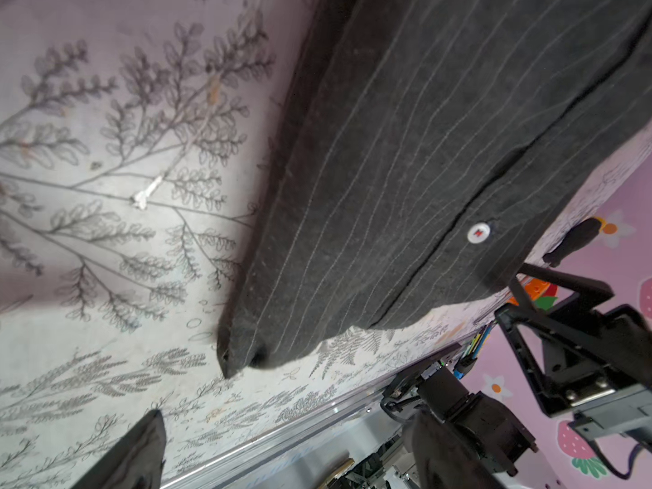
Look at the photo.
Operator: Given that the metal rail at (x=292, y=439) won't move, must the fern-printed table cover at (x=56, y=179) go left or right to reach it?
Robot: right
Operator: On the screen, which way vertically is the fern-printed table cover at (x=56, y=179) from the metal rail at (x=292, y=439)? Up or down?
Robot: up
Operator: Pretend the robot grabs the fern-printed table cover at (x=56, y=179) and brings it to the dark pinstriped shirt at (x=456, y=146). Does the gripper carry it left or right in the frame?
Robot: right
Operator: From the pale button at (x=479, y=233), is the dark pinstriped shirt at (x=456, y=146) down or up in the frame?
Robot: up
